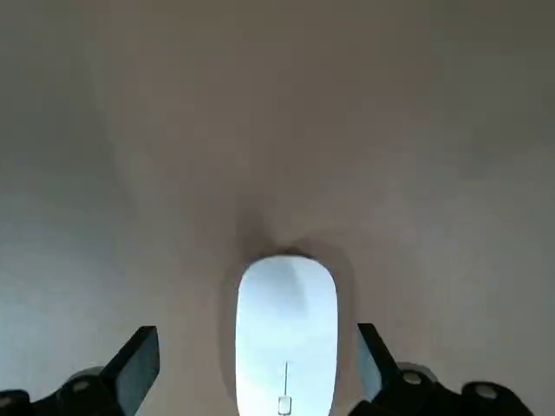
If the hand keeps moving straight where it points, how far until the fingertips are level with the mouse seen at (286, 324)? Approximately 3.1 cm.
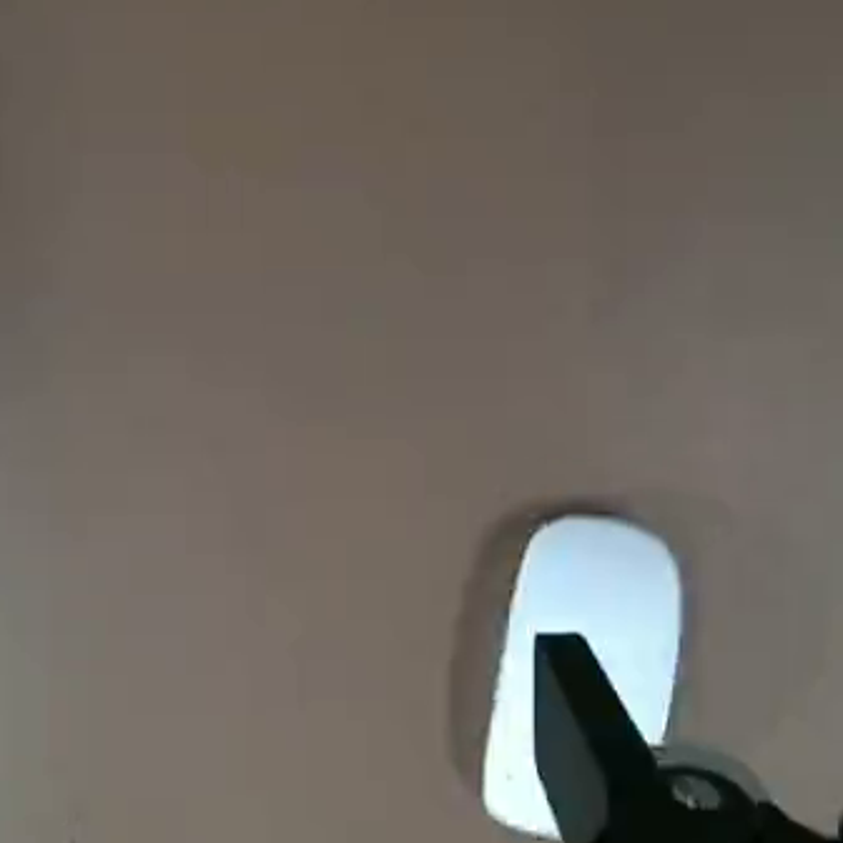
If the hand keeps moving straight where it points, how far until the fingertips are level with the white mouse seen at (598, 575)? Approximately 16.7 cm.
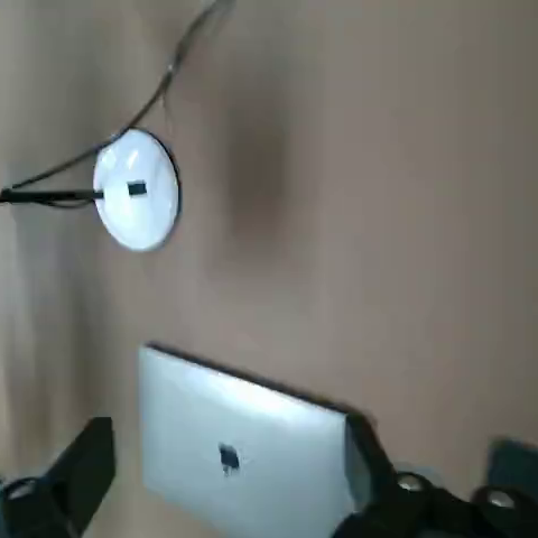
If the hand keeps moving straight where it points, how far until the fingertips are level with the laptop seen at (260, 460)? Approximately 29.1 cm.
